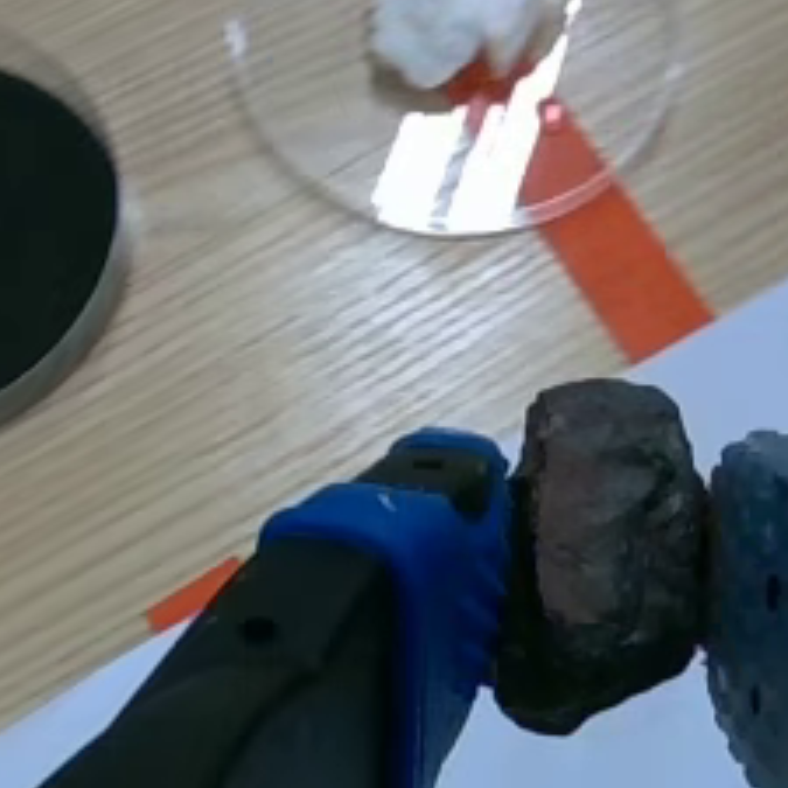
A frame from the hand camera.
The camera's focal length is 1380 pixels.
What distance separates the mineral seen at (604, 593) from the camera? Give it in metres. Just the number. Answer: 0.129
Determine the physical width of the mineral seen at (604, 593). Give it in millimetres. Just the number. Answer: 18
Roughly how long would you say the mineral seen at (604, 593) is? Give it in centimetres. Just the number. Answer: 3.4
